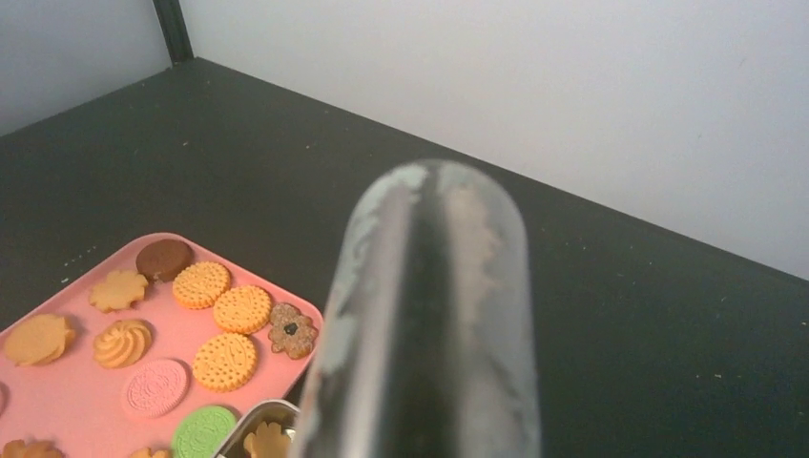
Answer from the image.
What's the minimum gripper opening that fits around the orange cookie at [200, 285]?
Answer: 4.7 centimetres
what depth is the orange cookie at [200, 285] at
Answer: 36.3 centimetres
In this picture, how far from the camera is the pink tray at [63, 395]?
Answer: 29.9 centimetres
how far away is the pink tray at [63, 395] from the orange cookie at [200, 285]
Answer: 11.9 centimetres
